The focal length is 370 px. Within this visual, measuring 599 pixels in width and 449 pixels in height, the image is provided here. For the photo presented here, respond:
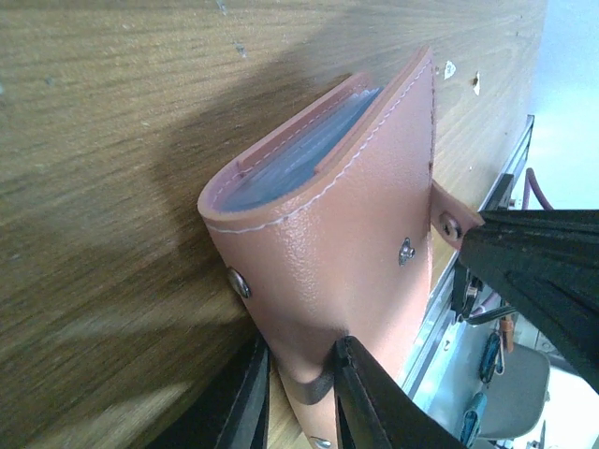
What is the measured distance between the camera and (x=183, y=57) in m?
0.062

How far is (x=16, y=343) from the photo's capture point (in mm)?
50

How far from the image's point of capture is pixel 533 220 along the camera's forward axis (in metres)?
0.102

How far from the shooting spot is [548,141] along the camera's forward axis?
564mm

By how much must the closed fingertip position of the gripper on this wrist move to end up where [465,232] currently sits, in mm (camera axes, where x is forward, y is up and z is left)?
(19, 33, -52)

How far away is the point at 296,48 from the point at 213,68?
0.026m

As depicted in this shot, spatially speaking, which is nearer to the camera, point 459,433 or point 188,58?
point 188,58

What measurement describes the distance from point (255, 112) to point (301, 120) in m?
0.014

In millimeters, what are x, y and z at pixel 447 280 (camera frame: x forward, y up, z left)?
(285, -40, -116)

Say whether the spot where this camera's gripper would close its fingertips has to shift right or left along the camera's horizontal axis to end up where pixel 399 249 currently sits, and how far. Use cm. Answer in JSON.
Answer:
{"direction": "right", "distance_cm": 2.9}

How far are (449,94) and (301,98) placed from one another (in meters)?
0.132

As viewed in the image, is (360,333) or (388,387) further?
(360,333)

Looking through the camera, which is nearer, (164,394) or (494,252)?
(164,394)

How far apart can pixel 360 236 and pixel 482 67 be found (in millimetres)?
214

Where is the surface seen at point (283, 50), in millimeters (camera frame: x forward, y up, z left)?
(82, 40, 3)

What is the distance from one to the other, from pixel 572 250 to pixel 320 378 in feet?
0.229

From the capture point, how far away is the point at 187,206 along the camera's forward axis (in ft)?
0.228

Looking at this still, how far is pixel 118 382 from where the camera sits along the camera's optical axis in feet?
0.213

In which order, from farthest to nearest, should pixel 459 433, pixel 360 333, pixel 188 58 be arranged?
1. pixel 459 433
2. pixel 360 333
3. pixel 188 58

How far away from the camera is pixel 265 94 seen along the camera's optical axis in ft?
0.263

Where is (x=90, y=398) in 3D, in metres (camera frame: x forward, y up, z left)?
(0.061, -0.029, 0.035)

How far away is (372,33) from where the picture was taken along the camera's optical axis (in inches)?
4.41

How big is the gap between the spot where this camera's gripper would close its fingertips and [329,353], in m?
0.012

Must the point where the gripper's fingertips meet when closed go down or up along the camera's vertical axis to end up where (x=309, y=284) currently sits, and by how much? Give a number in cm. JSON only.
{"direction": "up", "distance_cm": 2.3}

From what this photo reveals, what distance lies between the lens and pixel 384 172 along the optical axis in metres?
0.086

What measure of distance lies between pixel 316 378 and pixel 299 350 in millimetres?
13

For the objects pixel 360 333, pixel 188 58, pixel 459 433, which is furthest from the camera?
pixel 459 433
